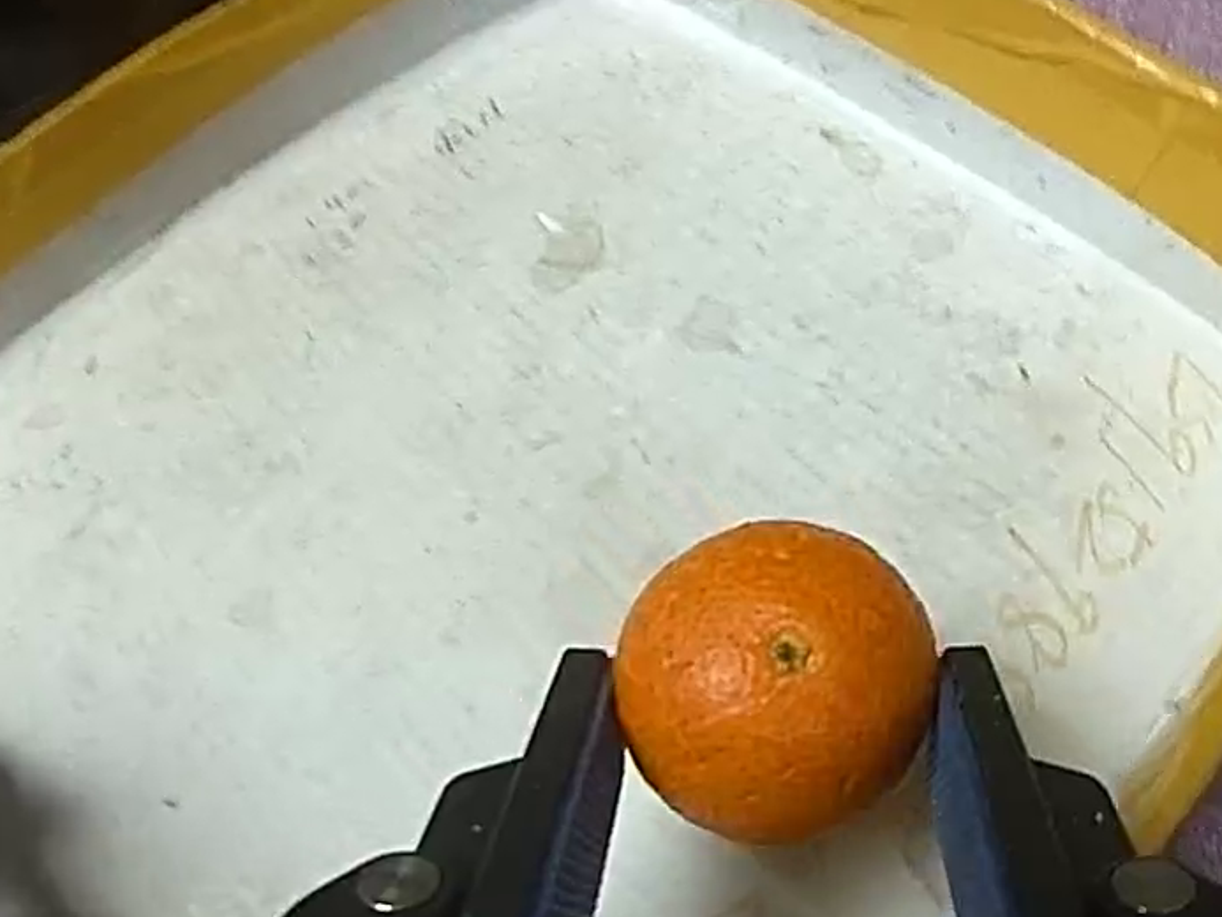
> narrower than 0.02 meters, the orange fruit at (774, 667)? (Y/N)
N
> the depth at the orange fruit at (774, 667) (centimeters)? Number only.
10.2
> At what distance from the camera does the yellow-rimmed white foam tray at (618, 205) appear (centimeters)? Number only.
22.0
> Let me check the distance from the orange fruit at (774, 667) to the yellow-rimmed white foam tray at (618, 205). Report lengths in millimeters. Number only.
139
